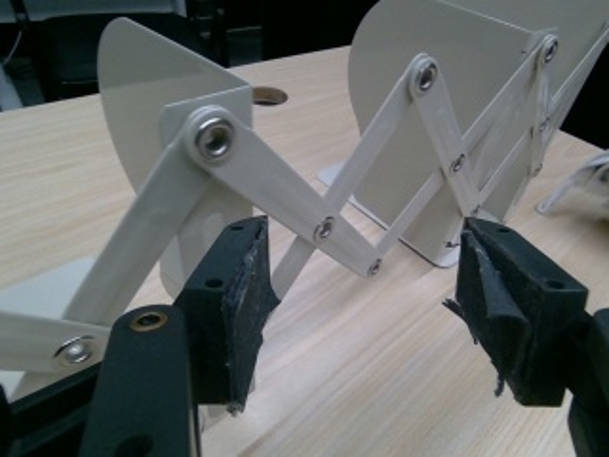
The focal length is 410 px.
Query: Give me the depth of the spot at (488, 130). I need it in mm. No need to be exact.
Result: 191
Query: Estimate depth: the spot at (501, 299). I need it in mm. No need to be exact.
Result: 79
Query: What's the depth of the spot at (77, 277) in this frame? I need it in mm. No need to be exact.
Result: 250
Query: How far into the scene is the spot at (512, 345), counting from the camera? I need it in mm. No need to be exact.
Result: 76
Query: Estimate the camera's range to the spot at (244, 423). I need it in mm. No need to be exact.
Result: 192
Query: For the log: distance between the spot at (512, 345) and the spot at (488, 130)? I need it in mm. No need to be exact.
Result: 143
